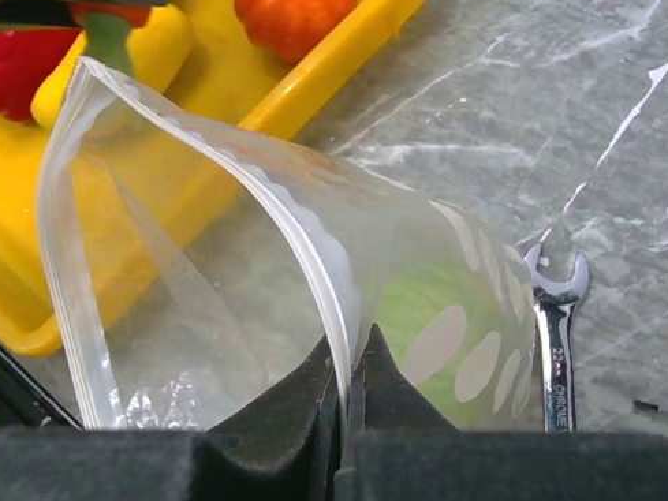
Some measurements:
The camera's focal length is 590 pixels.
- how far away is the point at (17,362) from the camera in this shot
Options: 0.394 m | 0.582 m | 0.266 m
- 0.394 m
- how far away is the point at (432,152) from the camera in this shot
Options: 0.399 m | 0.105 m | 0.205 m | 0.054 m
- 0.399 m
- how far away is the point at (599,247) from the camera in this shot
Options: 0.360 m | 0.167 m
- 0.360 m
